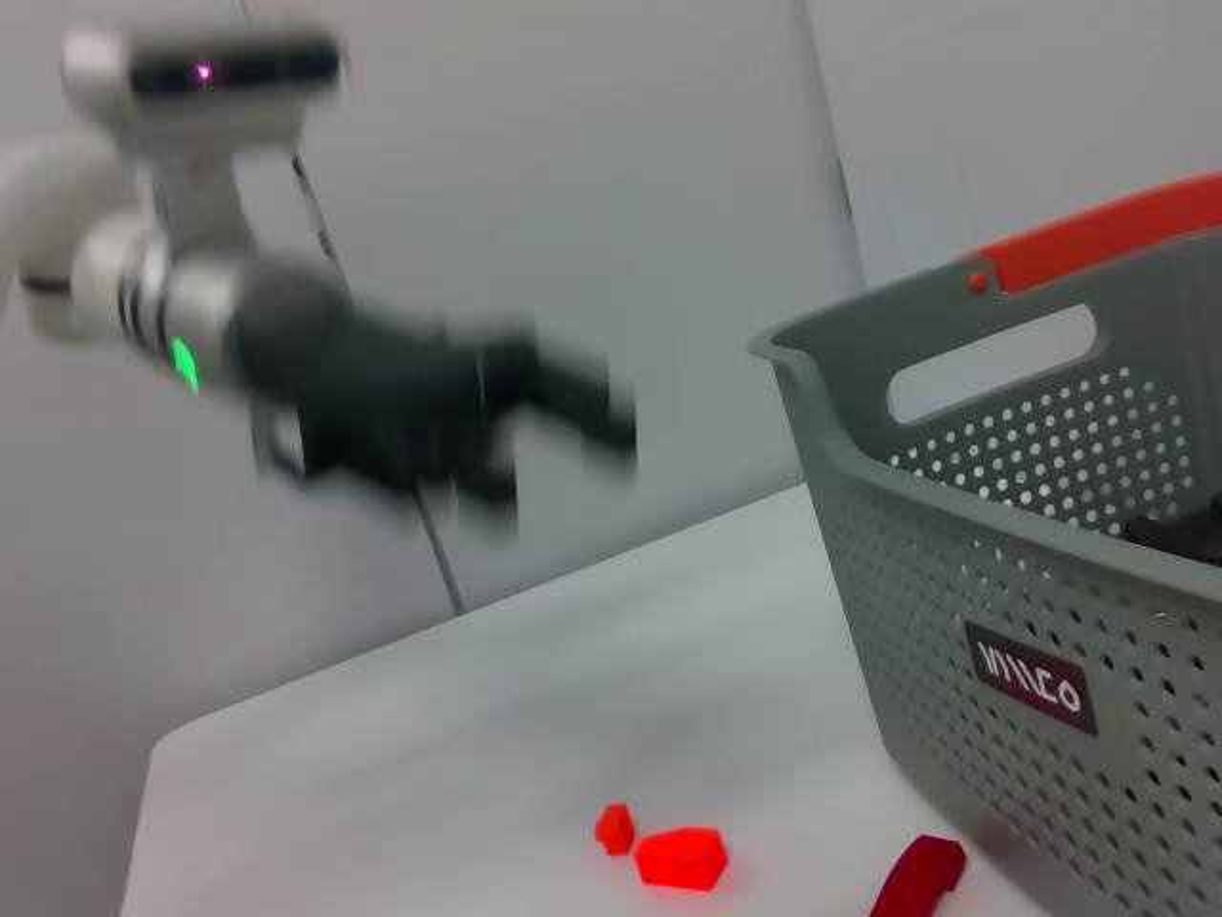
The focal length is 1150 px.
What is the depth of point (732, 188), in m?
0.867
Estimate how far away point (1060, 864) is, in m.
0.375
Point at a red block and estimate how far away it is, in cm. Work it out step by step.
Location: (684, 858)
Opposite edges: (636, 858), (726, 858)
Apparent size = 726 − 636 = 90 px
Real size ≈ 3.8 cm
Depth = focal length × real size / apparent size = 1150 × 3.8 / 90 = 48.6 cm
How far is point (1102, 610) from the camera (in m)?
0.304
